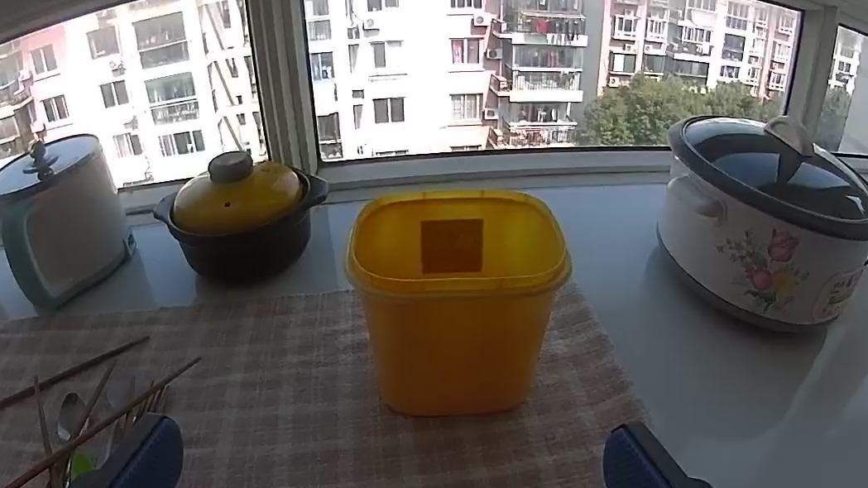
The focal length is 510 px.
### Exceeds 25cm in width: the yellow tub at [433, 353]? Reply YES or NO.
NO

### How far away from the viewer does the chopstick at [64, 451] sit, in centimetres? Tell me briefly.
The chopstick at [64, 451] lies at roughly 33.5cm from the camera.

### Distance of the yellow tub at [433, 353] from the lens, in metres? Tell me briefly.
The yellow tub at [433, 353] appears at a camera distance of 0.335m.

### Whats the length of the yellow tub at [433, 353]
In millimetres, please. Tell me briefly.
The estimate for the length of the yellow tub at [433, 353] is 169mm.

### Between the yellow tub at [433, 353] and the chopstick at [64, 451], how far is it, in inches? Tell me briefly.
From the chopstick at [64, 451] to the yellow tub at [433, 353] it is 12.1in.

